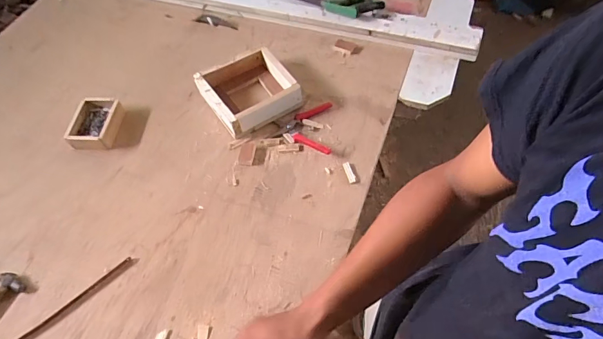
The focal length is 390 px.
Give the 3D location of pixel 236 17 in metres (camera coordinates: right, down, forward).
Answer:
(-0.189, -0.441, 1.156)

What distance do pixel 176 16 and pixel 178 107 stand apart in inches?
15.82

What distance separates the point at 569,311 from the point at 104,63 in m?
1.199

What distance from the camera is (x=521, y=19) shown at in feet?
6.407

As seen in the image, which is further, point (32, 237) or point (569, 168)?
point (32, 237)

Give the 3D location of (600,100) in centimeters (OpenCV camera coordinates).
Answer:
(18.1, -4.2, 23.9)

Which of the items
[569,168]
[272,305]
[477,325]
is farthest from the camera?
[272,305]

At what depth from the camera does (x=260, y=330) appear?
43.6cm

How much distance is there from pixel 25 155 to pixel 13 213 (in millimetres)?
169

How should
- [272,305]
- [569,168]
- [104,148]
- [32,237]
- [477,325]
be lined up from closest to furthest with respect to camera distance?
[569,168] < [477,325] < [272,305] < [32,237] < [104,148]

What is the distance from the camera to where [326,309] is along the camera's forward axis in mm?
437

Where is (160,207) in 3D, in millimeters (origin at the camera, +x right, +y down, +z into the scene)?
(-302, 83, 834)

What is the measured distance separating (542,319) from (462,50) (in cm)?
86.1

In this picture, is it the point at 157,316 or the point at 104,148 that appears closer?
the point at 157,316

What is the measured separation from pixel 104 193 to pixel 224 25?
1.963ft

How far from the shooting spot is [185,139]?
92.9cm

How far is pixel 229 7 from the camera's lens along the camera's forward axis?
1.160 m

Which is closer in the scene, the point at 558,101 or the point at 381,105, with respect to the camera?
the point at 558,101

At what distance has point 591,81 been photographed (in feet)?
0.805

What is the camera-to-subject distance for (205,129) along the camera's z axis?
3.146 ft

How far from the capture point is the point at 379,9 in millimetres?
1072

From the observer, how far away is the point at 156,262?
776 mm

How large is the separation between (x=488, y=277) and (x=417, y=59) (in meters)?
0.775
